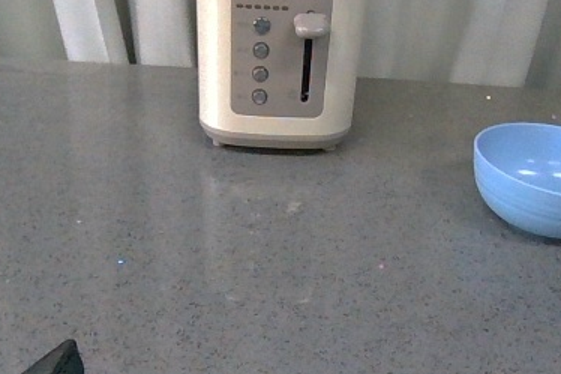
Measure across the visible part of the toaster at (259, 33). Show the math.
Actual size ≈ 14.3 cm
Edge pixels: (197, 31), (360, 38)
Size in pixels = √((360 − 197)² + (38 − 31)²) = 163 px
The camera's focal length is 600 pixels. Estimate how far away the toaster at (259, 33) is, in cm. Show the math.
Distance = focal length × actual size ÷ size in pixels = 600 × 14.3 ÷ 163 = 52.6 cm
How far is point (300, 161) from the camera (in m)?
0.578
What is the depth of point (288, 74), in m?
0.527
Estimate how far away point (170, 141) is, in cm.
60.5
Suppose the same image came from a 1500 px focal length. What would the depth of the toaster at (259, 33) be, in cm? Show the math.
Distance = focal length × actual size ÷ size in pixels = 1500 × 14.3 ÷ 163 = 131.6 cm
